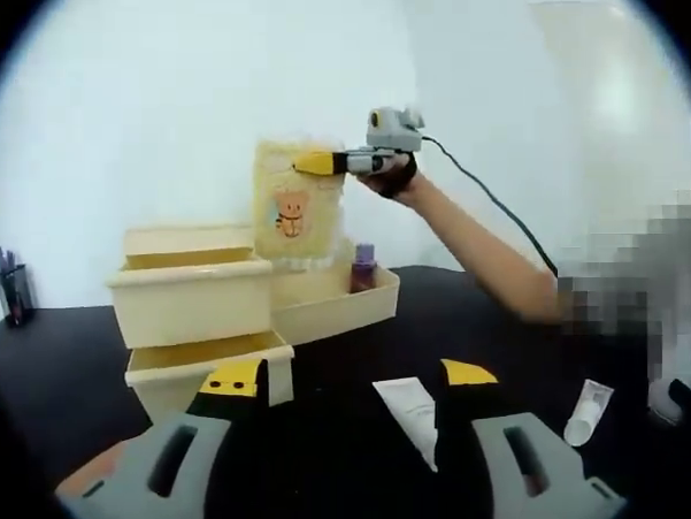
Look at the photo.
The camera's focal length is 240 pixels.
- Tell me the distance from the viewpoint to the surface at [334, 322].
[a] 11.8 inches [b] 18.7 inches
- a
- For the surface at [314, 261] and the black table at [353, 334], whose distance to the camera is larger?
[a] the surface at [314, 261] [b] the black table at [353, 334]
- a
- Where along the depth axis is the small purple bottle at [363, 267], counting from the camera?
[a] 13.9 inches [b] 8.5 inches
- a
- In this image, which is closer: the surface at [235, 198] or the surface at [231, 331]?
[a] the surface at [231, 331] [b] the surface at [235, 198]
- a
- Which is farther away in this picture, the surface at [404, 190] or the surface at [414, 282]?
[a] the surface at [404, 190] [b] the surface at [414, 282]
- b
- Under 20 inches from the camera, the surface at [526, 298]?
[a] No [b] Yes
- b
